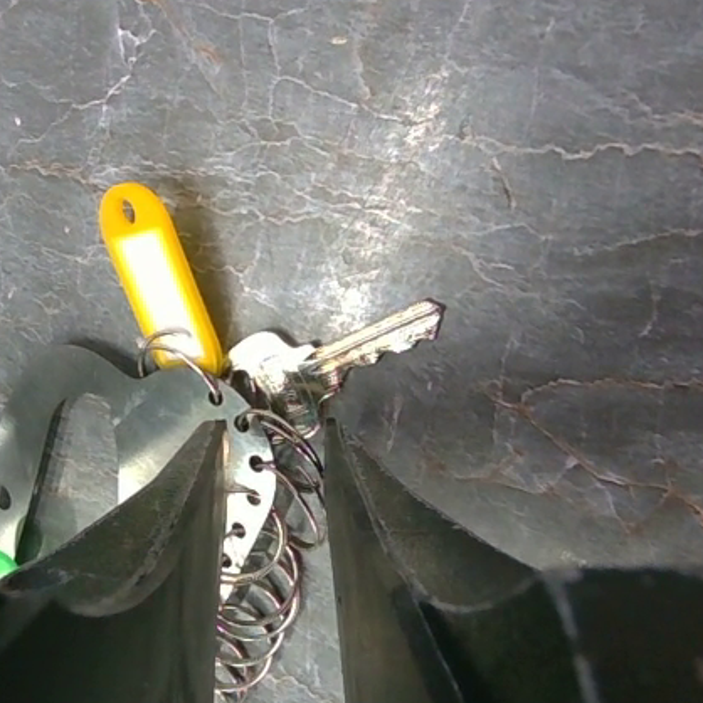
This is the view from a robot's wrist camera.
[INFO] the yellow tag width estimate (millimetres): 15
